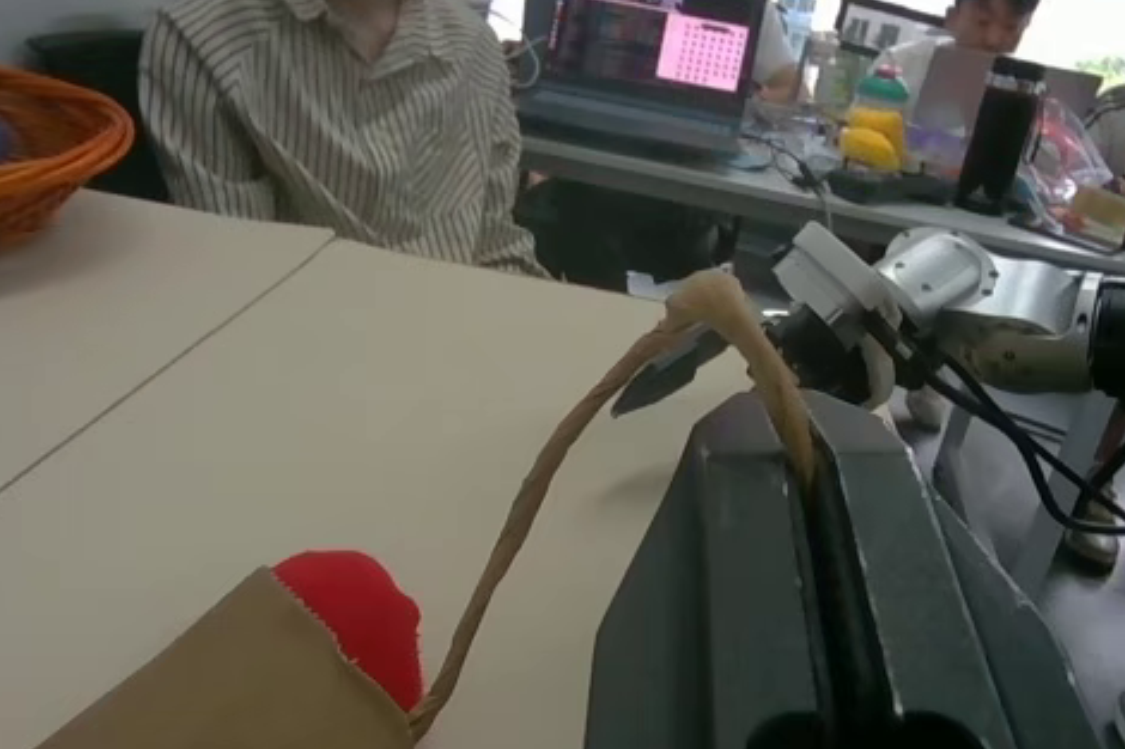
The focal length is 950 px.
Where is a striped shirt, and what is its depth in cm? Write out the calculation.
Location: (271, 120)
Edge pixels: (145, 51), (518, 129)
Span in pixels = sqrt((518 - 145)^2 + (129 - 51)^2) = 381 px
True span ≈ 36.8 cm
Depth = focal length * true span / span in pixels = 950 * 36.8 / 381 = 91.8 cm
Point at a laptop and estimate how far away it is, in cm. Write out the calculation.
Location: (654, 49)
Edge pixels: (548, 42), (751, 75)
Span in pixels = sqrt((751 - 548)^2 + (75 - 42)^2) = 206 px
True span ≈ 28.7 cm
Depth = focal length * true span / span in pixels = 950 * 28.7 / 206 = 132.4 cm
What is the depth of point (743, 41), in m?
1.323
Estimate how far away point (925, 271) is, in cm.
47.2
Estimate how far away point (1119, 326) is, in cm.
44.5
